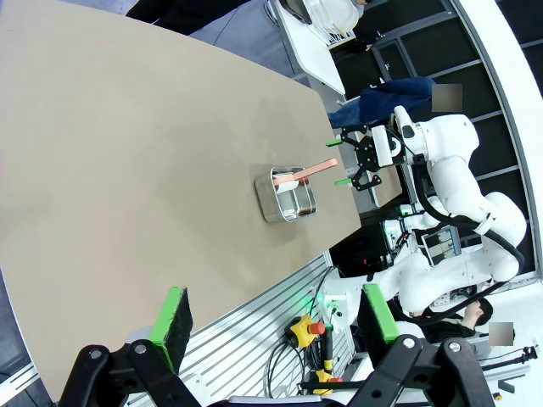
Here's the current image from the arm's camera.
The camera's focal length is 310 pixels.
[request] So is the pan at [265, 197] further from the camera than 100 cm, would you say?
Options: Yes | No
[reply] No
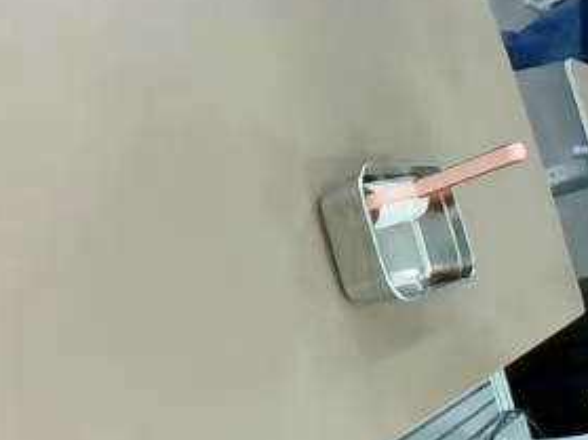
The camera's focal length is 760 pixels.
[request] So is the spot at pixel [13, 411] further from the camera than 60 cm, would you say?
Options: Yes | No
[reply] No
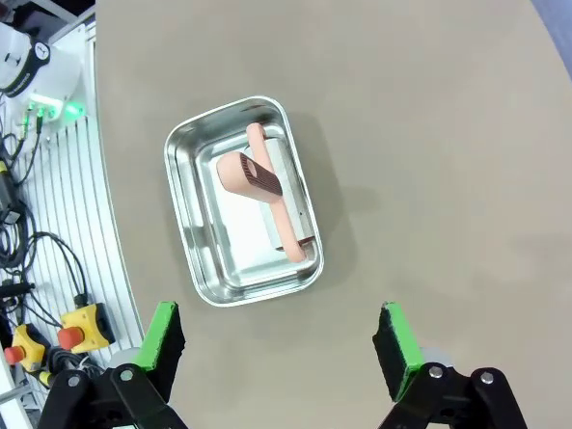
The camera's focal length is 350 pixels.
[request] So is the spot at pixel [294, 207] further from the camera than 20 cm, would you say?
Options: Yes | No
[reply] Yes
